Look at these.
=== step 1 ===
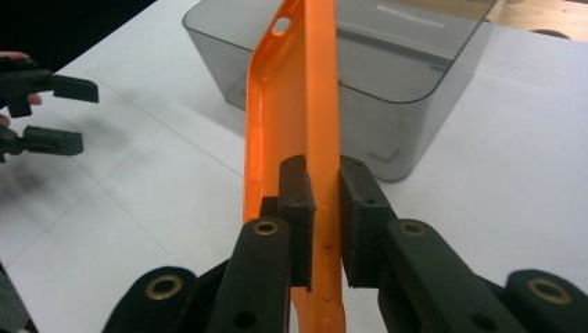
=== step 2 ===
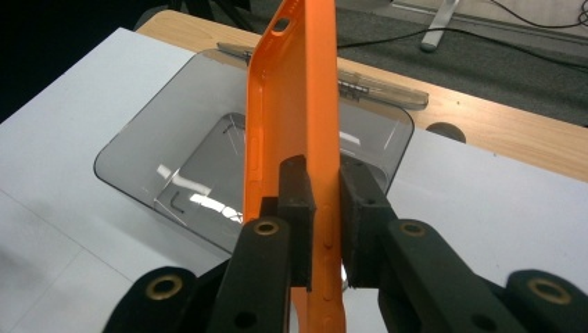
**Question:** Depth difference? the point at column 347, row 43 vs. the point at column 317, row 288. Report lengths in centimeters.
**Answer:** 138 centimetres.

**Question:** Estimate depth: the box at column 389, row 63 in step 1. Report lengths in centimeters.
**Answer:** 33 centimetres.

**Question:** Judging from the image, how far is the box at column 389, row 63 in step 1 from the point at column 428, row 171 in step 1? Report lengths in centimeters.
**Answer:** 14 centimetres.

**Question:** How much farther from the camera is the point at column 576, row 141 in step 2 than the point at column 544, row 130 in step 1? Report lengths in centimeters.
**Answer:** 11 centimetres.

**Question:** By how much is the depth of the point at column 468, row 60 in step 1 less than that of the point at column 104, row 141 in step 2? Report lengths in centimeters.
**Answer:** 17 centimetres.

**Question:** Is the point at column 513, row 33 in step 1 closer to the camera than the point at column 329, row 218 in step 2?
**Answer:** No.

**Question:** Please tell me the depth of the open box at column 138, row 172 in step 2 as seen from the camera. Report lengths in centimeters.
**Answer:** 31 centimetres.

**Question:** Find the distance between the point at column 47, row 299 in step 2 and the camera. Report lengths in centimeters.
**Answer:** 29 centimetres.

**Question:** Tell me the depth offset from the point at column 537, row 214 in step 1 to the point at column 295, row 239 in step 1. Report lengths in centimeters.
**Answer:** -14 centimetres.

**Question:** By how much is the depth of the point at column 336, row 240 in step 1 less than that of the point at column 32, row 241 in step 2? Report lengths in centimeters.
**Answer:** 24 centimetres.

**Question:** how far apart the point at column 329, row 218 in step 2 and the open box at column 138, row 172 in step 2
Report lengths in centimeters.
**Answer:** 28 centimetres.

